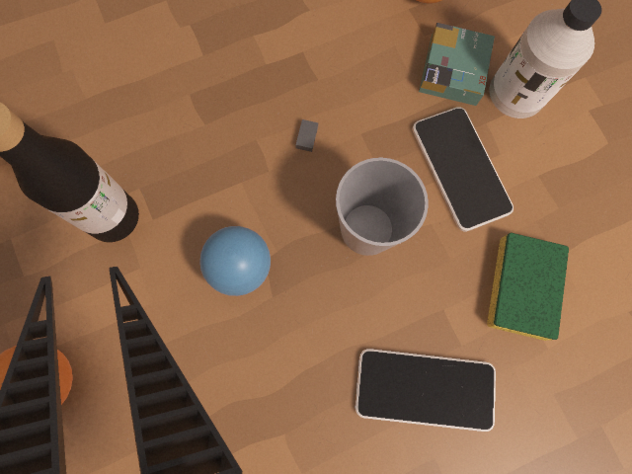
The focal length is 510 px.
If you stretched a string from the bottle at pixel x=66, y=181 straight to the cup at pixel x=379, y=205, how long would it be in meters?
From the bottle at pixel x=66, y=181 to the cup at pixel x=379, y=205 it is 0.31 meters.
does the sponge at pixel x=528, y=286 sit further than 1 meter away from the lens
No.
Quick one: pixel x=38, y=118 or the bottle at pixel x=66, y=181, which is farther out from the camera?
Of the bottle at pixel x=66, y=181 and pixel x=38, y=118, the one sitting further away is pixel x=38, y=118.
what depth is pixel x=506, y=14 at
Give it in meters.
Measured from the camera, pixel x=506, y=14 is 0.64 meters away.
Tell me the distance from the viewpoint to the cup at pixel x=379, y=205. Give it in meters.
The cup at pixel x=379, y=205 lies at roughly 0.57 meters from the camera.
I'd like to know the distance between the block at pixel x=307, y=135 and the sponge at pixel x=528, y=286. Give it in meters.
Measured point to point, the block at pixel x=307, y=135 and the sponge at pixel x=528, y=286 are 0.29 meters apart.
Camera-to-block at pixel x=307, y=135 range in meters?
The block at pixel x=307, y=135 sits 0.58 meters from the camera.
